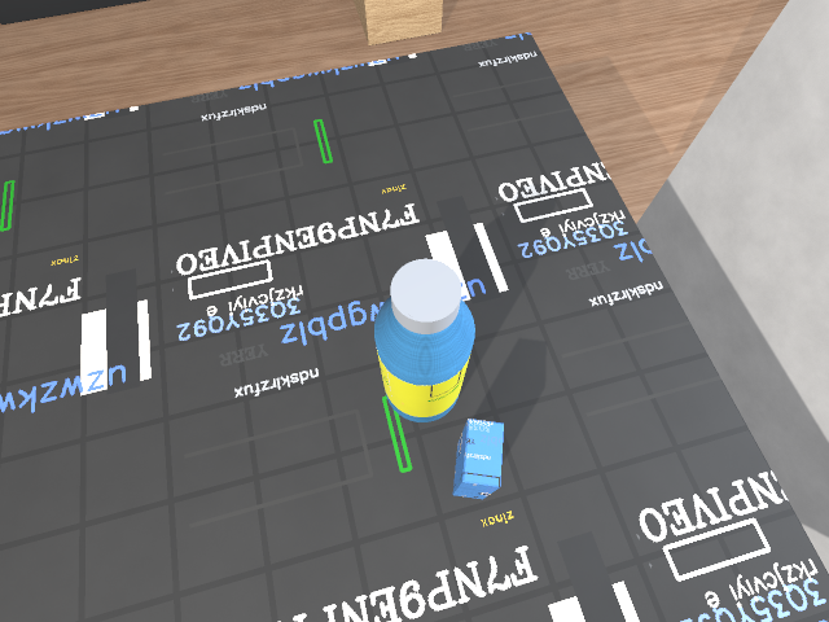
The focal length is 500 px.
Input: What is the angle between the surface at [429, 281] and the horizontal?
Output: roughly 0°
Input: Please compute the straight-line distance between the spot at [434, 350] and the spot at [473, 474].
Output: roughly 7 centimeters
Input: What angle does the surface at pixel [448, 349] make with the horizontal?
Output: roughly 66°
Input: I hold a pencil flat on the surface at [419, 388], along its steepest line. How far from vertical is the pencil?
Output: roughly 0°
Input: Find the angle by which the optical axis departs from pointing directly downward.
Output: roughly 25°
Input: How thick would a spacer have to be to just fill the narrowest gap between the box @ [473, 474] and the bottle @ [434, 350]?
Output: roughly 2 centimeters
